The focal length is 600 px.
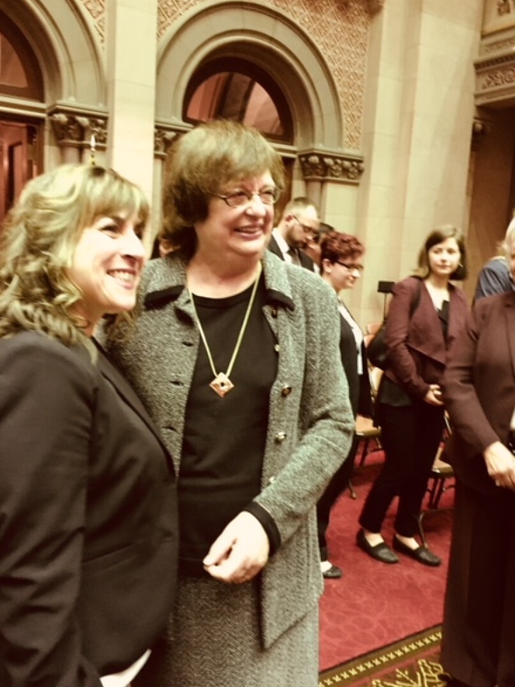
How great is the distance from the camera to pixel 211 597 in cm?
129

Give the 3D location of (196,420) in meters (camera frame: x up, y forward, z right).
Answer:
(-0.16, 1.28, -0.13)

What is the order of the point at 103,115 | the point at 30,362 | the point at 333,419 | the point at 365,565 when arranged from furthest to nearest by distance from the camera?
the point at 103,115 → the point at 365,565 → the point at 333,419 → the point at 30,362

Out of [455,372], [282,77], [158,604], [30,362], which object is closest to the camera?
[30,362]

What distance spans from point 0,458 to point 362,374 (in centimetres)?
255

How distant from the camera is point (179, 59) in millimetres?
5265

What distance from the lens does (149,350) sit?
1.29m

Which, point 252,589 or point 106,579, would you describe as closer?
point 106,579

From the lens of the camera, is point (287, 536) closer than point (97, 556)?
No

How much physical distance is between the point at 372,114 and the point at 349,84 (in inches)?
15.8

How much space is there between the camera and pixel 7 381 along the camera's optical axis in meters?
0.89

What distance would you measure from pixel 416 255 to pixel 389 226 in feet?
1.46

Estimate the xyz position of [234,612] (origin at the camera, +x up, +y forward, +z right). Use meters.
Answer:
(-0.58, 1.30, -0.05)

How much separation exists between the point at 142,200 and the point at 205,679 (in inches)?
40.5

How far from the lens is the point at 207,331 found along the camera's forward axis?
1325mm

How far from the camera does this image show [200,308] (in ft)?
4.39

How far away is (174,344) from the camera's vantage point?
50.7 inches

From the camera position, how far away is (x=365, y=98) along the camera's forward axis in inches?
256

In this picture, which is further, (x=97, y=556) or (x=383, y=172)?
(x=383, y=172)

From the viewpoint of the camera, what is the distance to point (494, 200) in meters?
7.82

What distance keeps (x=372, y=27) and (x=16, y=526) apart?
6.77m

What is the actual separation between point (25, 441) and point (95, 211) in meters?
0.43

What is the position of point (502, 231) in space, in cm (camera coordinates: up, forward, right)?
(149, 798, 324)
